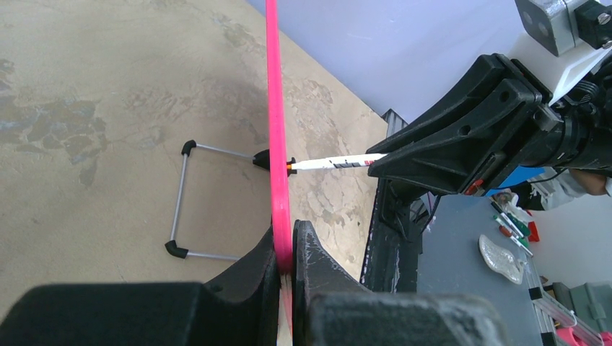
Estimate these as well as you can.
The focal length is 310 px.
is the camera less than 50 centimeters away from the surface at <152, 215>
yes
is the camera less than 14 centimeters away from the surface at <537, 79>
no
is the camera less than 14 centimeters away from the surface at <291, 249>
yes
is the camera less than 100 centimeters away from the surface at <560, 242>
no
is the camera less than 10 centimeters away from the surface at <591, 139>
no
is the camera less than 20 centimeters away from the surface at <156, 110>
no
